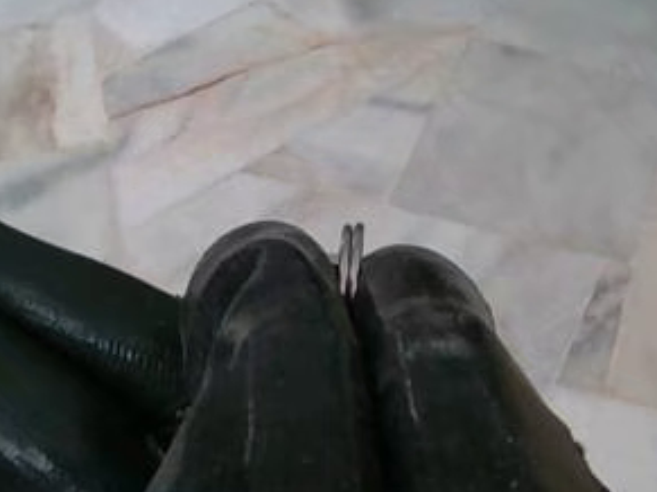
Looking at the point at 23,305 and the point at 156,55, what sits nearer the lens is the point at 23,305.
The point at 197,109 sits 4.1 feet from the camera.
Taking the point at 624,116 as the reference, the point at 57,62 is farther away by 0.6 feet.
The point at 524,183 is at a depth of 3.6 feet.
